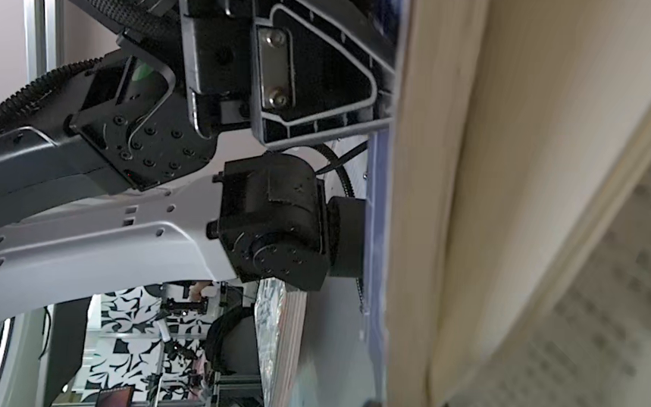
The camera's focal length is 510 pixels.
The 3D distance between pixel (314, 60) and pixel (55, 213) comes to 288 mm.
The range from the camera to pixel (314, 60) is 187 mm.
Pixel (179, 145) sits 304 mm from the camera.
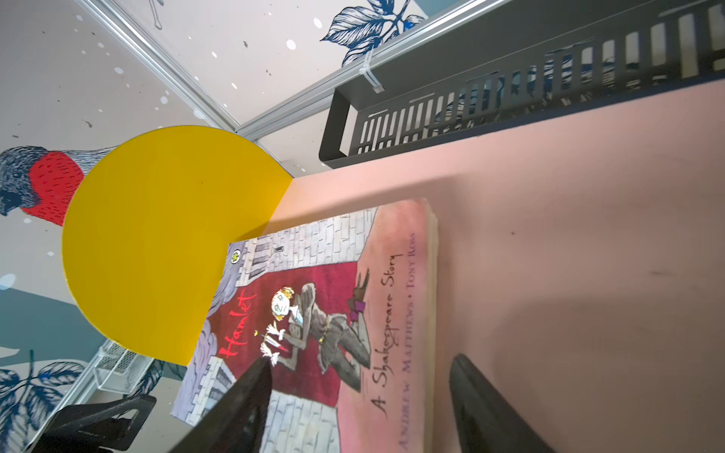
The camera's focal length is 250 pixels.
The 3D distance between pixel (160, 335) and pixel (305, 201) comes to 157 mm.
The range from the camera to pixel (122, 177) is 192 mm.
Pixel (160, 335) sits 206 mm from the camera.
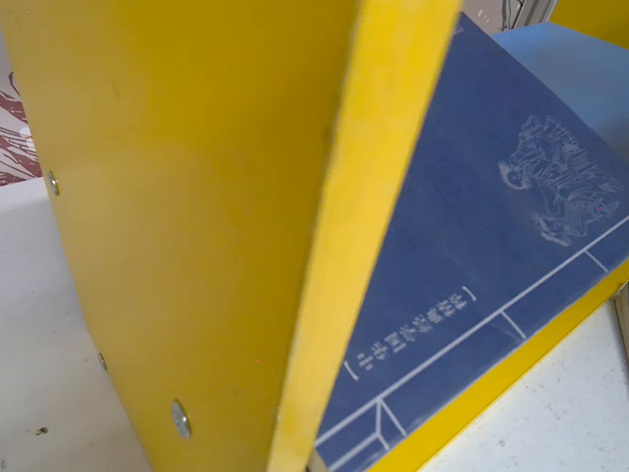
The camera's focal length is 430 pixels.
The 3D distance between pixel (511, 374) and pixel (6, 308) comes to 369 mm.
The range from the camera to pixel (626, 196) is 186 mm.
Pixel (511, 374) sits 321 mm from the camera.
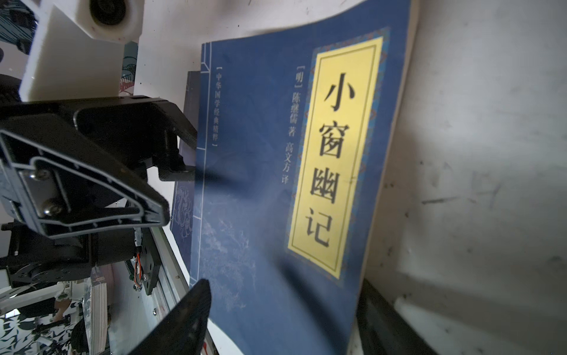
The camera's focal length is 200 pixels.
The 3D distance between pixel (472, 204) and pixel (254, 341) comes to 136 mm.
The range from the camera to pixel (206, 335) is 204 mm.
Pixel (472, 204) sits 71 mm from the camera.
